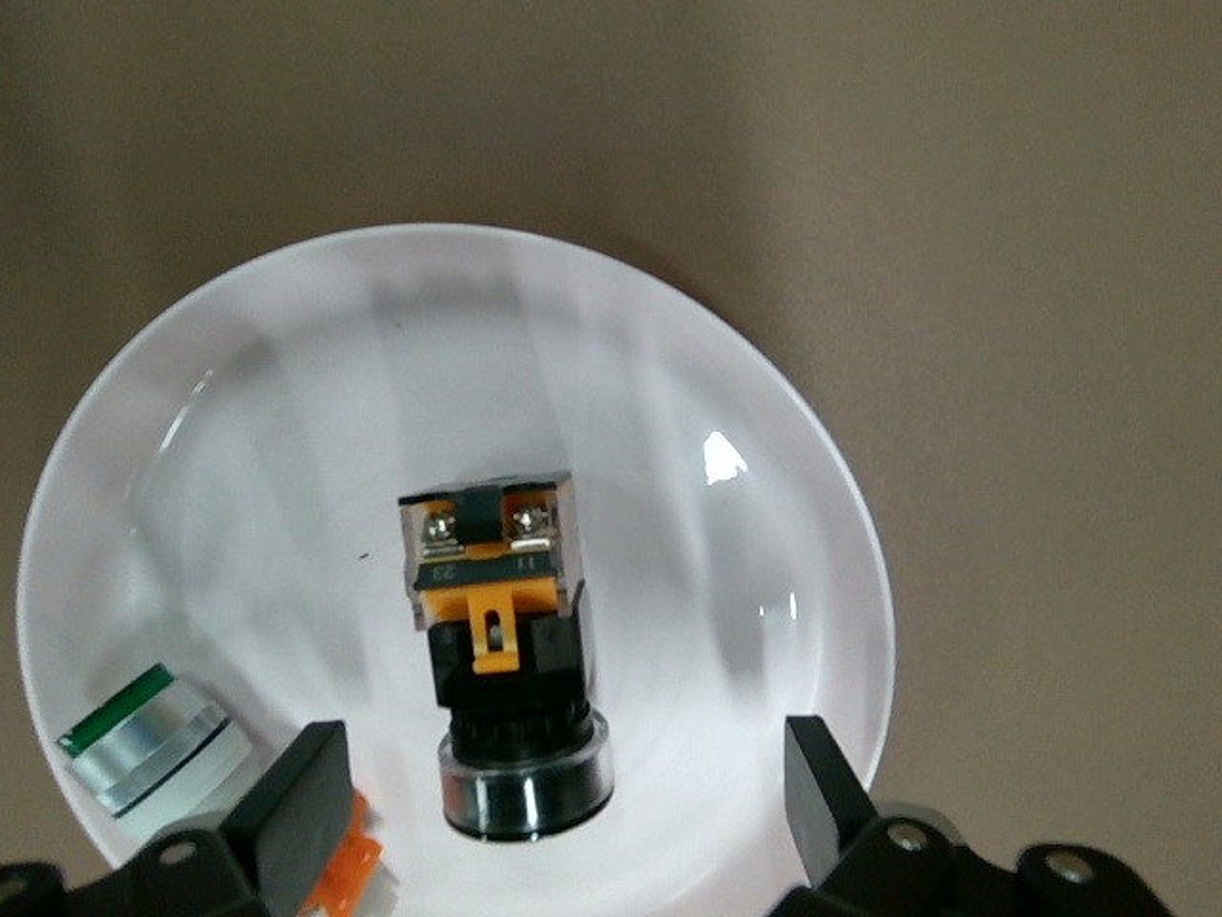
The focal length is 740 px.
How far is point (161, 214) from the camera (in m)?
0.156
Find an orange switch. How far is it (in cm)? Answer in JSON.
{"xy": [501, 640], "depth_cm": 13.5}
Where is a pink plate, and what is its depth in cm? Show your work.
Pixel: (629, 383)
Edges: (20, 571), (886, 571)
Apparent span = 886 − 20 = 866 px
Physical span ≈ 17.8 cm
Depth = focal length × physical span ÷ apparent span = 740 × 17.8 ÷ 866 = 15.2 cm
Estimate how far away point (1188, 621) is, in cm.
17.1
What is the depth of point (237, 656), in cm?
17.4
